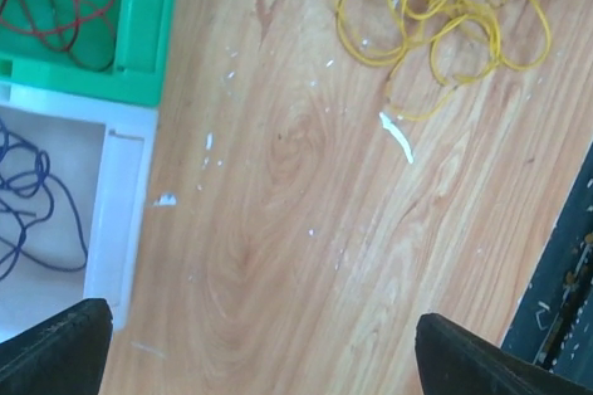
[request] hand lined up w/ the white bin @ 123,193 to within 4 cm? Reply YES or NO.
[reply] NO
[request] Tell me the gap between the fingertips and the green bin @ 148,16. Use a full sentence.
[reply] The distance separating the green bin @ 148,16 from the fingertips is 6.8 in.
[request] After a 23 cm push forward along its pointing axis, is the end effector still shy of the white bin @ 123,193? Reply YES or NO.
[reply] NO
